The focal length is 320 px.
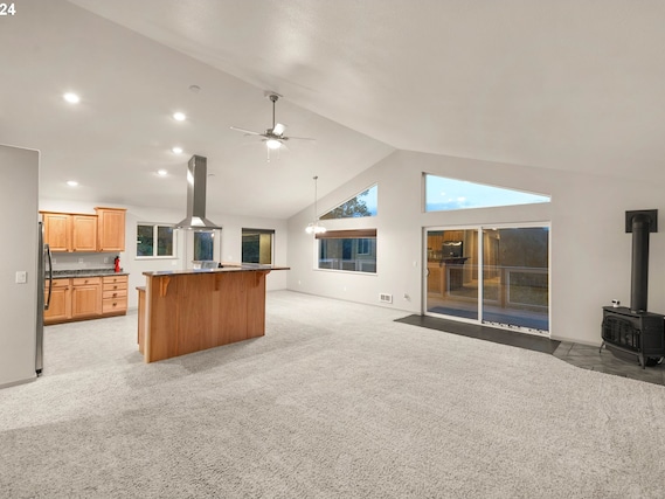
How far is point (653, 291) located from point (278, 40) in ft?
17.4

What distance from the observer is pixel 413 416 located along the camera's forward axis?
262 cm

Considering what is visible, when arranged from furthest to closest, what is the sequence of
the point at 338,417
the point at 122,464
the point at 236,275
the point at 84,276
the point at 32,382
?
the point at 84,276, the point at 236,275, the point at 32,382, the point at 338,417, the point at 122,464

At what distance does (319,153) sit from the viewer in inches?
247

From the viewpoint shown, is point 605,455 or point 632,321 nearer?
point 605,455

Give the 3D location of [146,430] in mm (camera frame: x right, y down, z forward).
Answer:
(-1375, 1343, 2399)

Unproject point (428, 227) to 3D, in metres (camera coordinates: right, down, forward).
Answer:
(1.97, -0.45, 6.57)

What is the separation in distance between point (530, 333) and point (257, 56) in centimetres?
545

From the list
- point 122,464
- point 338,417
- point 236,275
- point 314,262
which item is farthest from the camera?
point 314,262

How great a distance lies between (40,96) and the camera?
3.73 metres

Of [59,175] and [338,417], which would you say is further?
[59,175]

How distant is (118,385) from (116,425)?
89 cm

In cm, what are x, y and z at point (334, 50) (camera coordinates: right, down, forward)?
(2, -157, 253)

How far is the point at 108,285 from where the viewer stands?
6.27 metres

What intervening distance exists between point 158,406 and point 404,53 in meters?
3.44

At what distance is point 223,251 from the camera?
872 cm

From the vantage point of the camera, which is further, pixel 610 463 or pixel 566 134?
pixel 566 134

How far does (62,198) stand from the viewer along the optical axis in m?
6.28

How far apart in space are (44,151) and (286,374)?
4837 mm

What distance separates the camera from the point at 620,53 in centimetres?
171

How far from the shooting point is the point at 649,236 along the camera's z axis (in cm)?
400

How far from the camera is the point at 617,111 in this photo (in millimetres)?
2310

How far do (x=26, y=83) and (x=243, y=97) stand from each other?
227 centimetres
